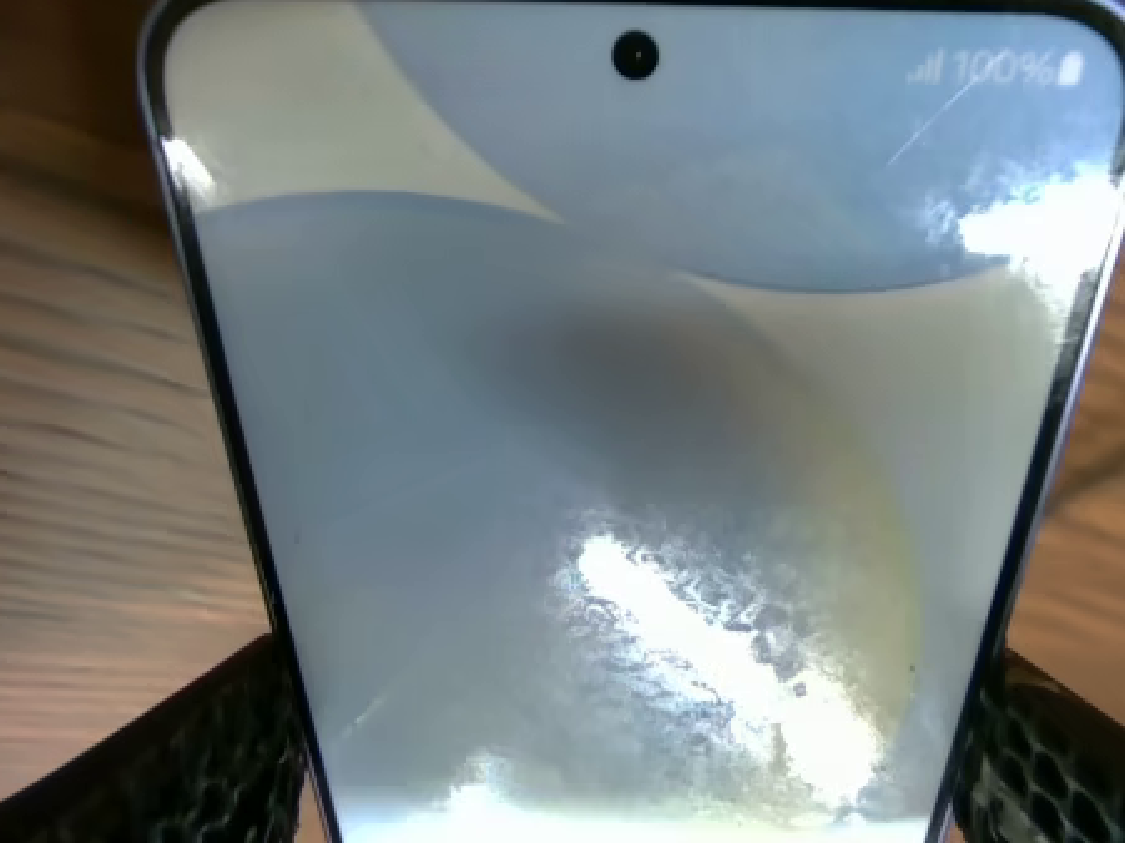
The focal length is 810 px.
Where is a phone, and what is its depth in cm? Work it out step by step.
Position in the image: (649, 243)
Endpoints: (217, 404), (1068, 412)
Size in the image = sqrt((1068 - 217)^2 + (412 - 404)^2) = 851 px
True size: about 7.6 cm
Depth = focal length * true size / size in the image = 810 * 7.6 / 851 = 7.2 cm
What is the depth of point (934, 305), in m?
0.068
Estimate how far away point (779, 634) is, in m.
0.084
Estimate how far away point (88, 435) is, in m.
0.103
